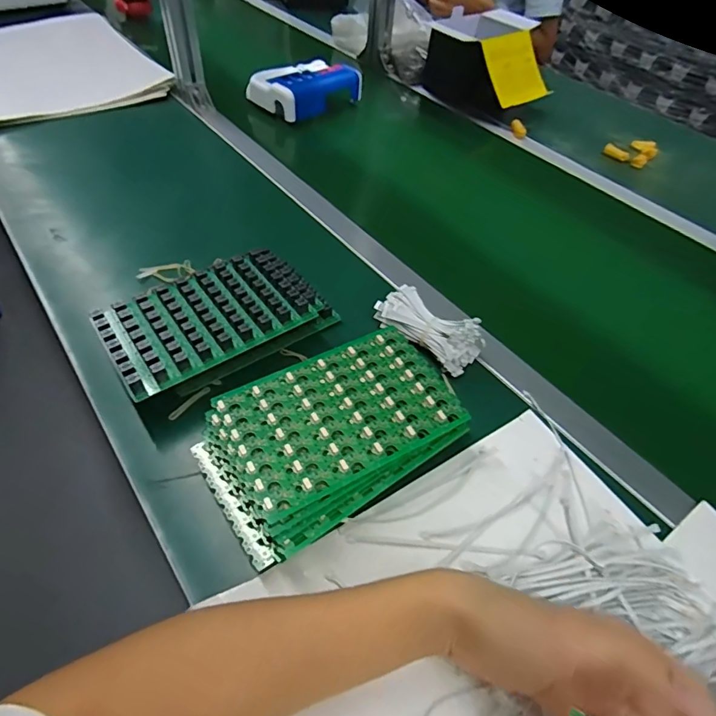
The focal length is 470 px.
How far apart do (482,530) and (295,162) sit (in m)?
0.749

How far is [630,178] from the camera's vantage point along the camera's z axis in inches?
32.89

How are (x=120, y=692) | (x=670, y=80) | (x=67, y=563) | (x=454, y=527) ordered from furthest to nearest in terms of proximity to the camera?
(x=670, y=80), (x=67, y=563), (x=454, y=527), (x=120, y=692)

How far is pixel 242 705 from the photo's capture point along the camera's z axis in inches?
11.16

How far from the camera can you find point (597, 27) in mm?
2034

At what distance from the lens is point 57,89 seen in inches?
44.68

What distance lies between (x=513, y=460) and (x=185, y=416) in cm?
31.0

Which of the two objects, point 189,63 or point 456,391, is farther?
point 189,63

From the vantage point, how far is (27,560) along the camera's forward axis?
58.89 inches

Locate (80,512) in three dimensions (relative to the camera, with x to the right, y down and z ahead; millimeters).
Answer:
(-926, 515, 1576)

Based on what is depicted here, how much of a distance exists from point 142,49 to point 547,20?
1.040 m

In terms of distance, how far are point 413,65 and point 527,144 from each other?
315 mm

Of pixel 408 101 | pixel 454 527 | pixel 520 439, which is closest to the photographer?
pixel 454 527

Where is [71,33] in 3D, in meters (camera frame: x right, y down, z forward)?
(-0.661, -0.749, 1.089)

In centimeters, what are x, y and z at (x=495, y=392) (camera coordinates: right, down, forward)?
(14.1, 3.6, 48.4)

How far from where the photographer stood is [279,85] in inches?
32.26

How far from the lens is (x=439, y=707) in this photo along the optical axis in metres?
0.318

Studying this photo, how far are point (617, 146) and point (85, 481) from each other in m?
1.778

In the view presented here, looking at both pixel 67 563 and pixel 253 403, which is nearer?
pixel 253 403

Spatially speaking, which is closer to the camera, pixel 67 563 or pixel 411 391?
pixel 411 391

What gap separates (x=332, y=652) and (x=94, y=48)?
137.0 centimetres

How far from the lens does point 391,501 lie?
40.5 centimetres

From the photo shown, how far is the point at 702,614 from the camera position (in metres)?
0.358
